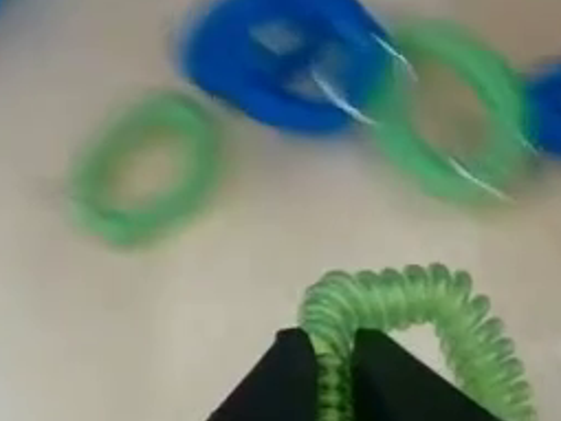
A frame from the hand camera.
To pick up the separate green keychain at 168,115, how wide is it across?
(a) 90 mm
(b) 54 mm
(b)
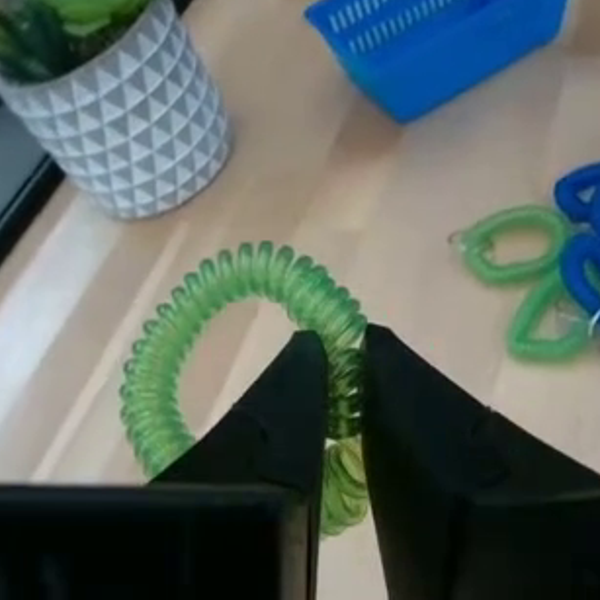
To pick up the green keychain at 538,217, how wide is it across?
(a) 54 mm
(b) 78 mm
(a)
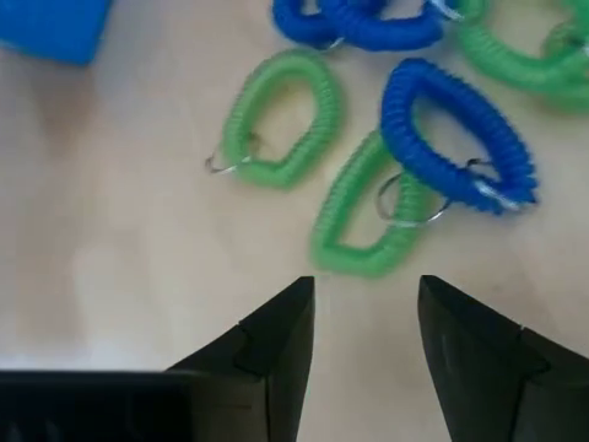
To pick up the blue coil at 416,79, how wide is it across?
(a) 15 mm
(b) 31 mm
(b)
